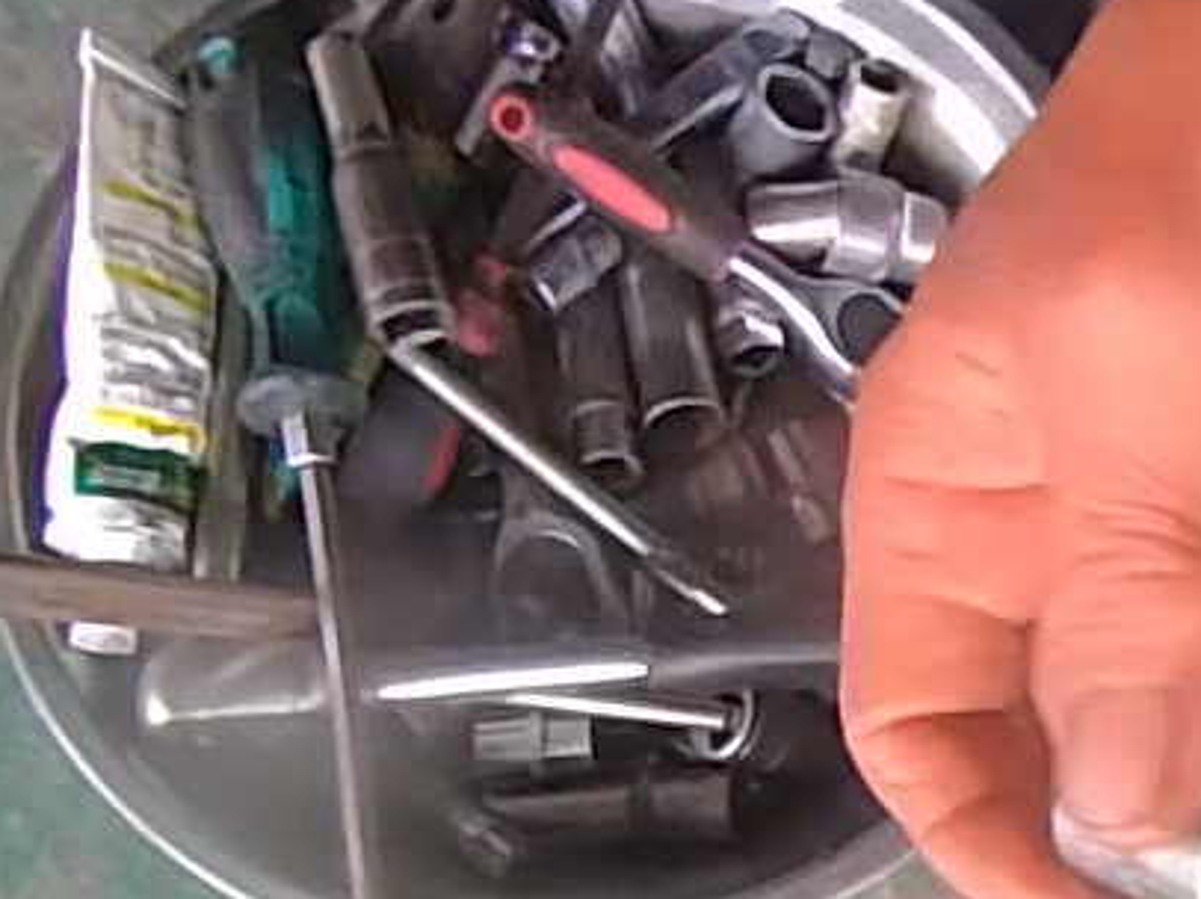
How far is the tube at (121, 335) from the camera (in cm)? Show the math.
Edges: (156, 70), (113, 565)
Real size ≈ 11.7 cm
Size in the image = sqrt((156 - 113)^2 + (565 - 70)^2) = 497 px
Focal length ≈ 1700 px
Depth = focal length * real size / size in the image = 1700 * 11.7 / 497 = 40.0 cm
